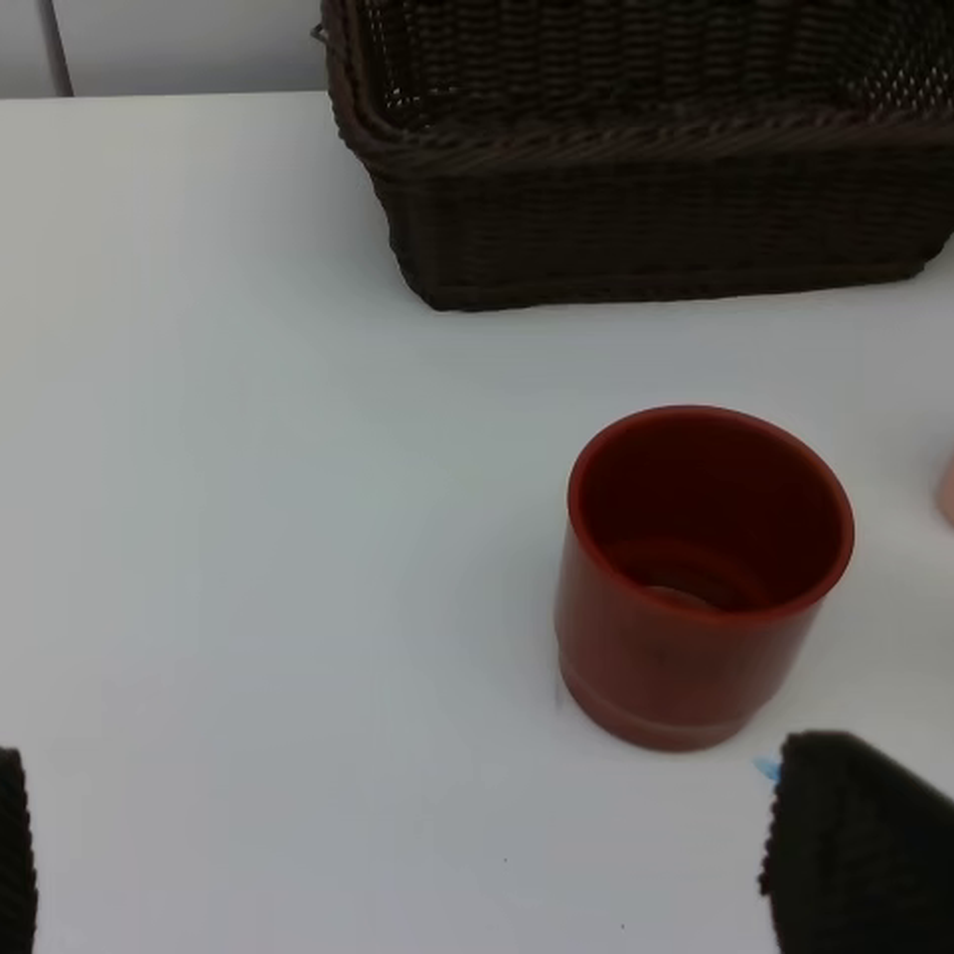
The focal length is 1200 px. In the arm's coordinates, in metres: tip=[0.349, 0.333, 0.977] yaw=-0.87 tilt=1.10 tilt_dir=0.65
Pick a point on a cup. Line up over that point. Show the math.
Cup: pixel (704, 567)
Where the gripper would land: below the image
Gap right in the image ≈ 0.143 m
Gap up in the image ≈ 0.202 m
Image right, in the arm's axes = (cos(yaw), sin(yaw)) = (cos(-0.87), sin(-0.87)) = (0.645, -0.764)
Image up, in the arm's axes = (-sin(yaw), cos(yaw)) = (0.764, 0.645)
Move = gap right × image right + gap up × image up = 0.143 × (0.645, -0.764) + 0.202 × (0.764, 0.645) = (0.247, 0.021) m
Goal = tip + move = (0.349, 0.333) + (0.247, 0.021) = (0.596, 0.354) m
Distance to move = √(0.247² + 0.021²) = 0.248 m
Lined up before moving (within 0.02 m)? 0.248 ≥ 0.02, so no
